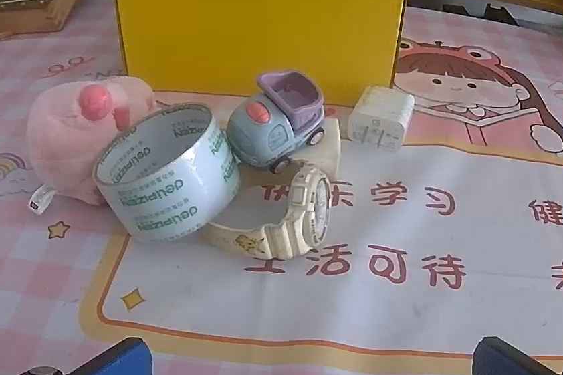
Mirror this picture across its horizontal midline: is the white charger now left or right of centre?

Right.

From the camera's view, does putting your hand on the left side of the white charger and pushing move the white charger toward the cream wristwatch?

No.

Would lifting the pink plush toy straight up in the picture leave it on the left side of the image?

Yes.

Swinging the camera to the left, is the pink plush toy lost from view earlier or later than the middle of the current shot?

Later.

